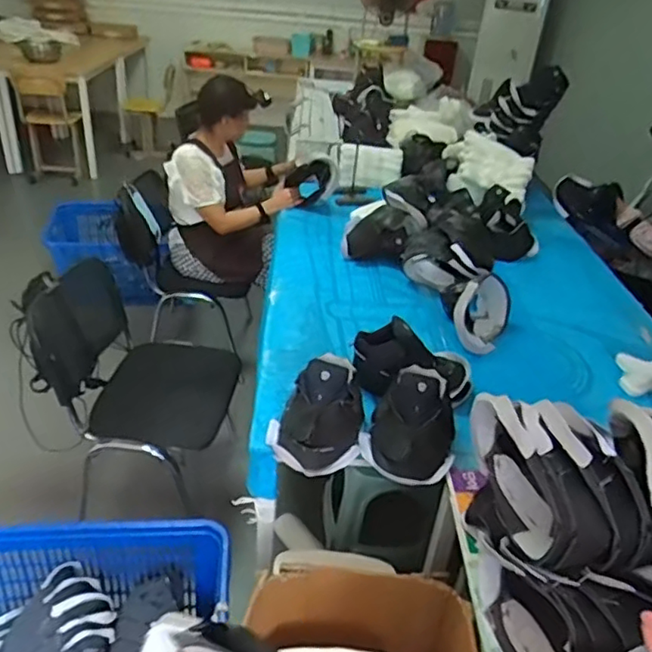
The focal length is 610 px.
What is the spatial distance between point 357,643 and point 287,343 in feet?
2.434

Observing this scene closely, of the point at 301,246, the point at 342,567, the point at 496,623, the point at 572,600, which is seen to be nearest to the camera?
the point at 572,600

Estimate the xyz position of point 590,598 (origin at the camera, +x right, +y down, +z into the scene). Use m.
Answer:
(0.382, 0.394, 0.877)

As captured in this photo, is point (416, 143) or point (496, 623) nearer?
point (496, 623)

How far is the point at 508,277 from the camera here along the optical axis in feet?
7.405

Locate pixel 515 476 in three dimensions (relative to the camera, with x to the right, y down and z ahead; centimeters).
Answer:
(31.8, 25.3, 101.9)

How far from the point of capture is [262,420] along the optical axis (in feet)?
4.409

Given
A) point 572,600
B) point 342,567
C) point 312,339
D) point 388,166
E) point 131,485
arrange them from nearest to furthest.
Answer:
point 572,600 < point 342,567 < point 312,339 < point 131,485 < point 388,166

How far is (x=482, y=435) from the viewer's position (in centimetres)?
104.4

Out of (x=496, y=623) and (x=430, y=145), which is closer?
(x=496, y=623)

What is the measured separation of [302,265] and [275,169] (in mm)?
988

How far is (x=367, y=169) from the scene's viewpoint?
269.5 cm

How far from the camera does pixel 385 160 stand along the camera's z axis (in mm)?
2688

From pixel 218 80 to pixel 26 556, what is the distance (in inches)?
66.55

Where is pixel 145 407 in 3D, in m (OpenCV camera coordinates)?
(-0.560, 0.252, 1.883)

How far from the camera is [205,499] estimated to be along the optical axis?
2.262 m

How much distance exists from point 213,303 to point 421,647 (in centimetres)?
161.5

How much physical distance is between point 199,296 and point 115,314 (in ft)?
1.733

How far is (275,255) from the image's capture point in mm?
2068

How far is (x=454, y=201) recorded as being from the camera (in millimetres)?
2332

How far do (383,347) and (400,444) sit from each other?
0.785ft

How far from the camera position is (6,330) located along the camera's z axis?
1902mm

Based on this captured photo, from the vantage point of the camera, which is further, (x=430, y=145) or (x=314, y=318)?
(x=430, y=145)
